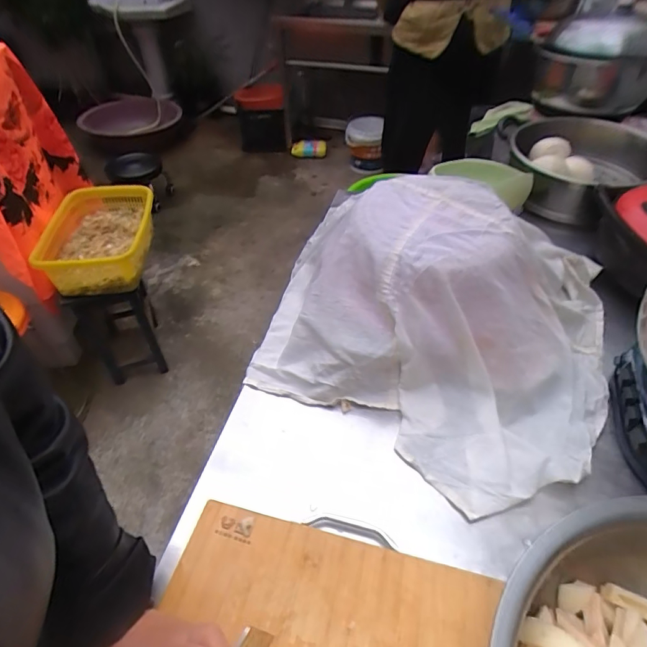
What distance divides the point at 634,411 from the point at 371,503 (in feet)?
1.14

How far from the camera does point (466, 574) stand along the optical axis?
16.95 inches

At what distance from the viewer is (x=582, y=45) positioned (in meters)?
1.06

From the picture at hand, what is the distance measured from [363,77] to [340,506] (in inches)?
93.29

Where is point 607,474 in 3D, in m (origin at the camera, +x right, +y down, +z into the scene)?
(0.343, 0.183, 0.526)

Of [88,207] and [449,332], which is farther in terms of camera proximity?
[88,207]

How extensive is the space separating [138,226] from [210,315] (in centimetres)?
50.0

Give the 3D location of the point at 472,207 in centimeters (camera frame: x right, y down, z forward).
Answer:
(21.8, -16.9, 63.5)

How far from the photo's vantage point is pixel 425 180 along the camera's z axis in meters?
0.69

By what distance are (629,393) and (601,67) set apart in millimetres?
851

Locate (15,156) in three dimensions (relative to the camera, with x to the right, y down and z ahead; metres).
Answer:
(-0.897, -0.485, 1.267)

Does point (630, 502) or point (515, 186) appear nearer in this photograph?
point (630, 502)

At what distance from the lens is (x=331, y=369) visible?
0.60 m

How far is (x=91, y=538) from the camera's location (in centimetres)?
37.3

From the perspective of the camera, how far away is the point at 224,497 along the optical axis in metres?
0.51

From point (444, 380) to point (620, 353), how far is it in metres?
0.26

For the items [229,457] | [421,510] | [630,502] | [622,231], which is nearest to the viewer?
[630,502]

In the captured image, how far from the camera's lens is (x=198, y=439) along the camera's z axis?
1.42 meters

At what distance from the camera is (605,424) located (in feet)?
1.89

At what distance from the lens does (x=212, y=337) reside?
176.7cm

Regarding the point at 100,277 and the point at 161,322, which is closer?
the point at 100,277

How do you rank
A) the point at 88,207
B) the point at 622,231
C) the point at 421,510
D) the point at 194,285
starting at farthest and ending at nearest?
the point at 194,285
the point at 88,207
the point at 622,231
the point at 421,510

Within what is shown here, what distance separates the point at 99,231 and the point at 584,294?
4.683 feet
